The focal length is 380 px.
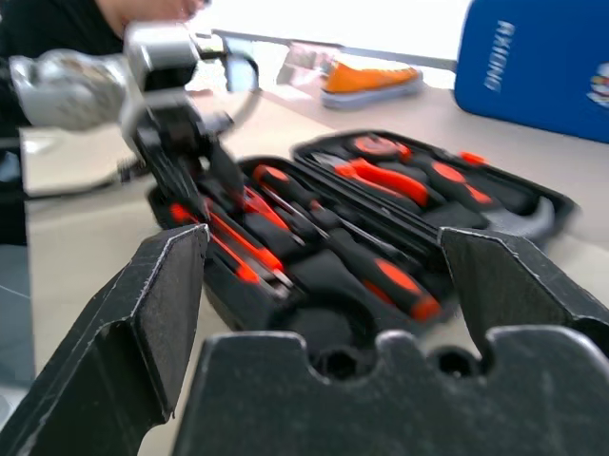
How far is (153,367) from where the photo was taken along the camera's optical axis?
64 mm

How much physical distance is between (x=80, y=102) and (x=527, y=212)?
0.412m

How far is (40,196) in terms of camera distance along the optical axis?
0.358 m

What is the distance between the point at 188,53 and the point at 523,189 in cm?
31.5

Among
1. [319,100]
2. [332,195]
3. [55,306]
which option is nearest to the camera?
[55,306]

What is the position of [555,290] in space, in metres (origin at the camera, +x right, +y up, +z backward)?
(0.044, -0.011, -0.063)

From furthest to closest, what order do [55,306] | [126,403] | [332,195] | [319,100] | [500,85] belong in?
[319,100] > [500,85] > [332,195] > [55,306] > [126,403]

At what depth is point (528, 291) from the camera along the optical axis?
67 mm

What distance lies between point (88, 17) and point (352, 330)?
0.934m

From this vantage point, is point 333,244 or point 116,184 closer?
point 333,244

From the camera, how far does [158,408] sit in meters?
0.069

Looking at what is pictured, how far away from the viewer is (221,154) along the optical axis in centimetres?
31.7

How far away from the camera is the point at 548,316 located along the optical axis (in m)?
0.062

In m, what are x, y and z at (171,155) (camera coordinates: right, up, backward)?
(-0.102, 0.055, -0.299)

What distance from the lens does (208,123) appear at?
312 millimetres

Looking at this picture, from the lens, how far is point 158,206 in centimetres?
30.3

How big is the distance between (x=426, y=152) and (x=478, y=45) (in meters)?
0.315

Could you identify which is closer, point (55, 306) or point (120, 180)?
point (55, 306)

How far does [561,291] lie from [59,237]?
341 millimetres

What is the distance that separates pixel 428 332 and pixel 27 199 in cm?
37.2

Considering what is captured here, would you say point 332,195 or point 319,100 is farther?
point 319,100

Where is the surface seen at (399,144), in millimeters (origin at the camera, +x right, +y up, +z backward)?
(119, 94, -441)

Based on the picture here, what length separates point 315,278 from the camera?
0.248m
